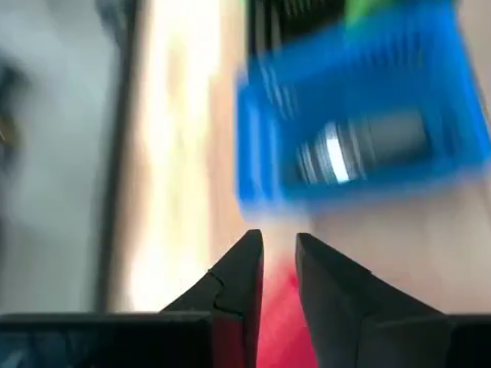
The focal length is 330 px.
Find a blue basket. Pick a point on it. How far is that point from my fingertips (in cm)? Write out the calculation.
Where the fingertips would meet: pixel (279, 245), depth ≈ 11.0 cm
Blue basket: pixel (385, 65), depth ≈ 24.7 cm
Forward = object depth - fingertip depth = 24.7 - 11.0 = 13.7 cm
Right of the fingertips ≈ 9.3 cm
Down from the fingertips ≈ -11.0 cm
Total distance = √(forward² + right² + down²) = √(13.7² + 9.3² + (-11.0)²) = 19.9 cm
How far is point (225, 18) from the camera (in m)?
0.387
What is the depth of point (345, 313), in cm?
6.5
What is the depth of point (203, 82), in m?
0.378
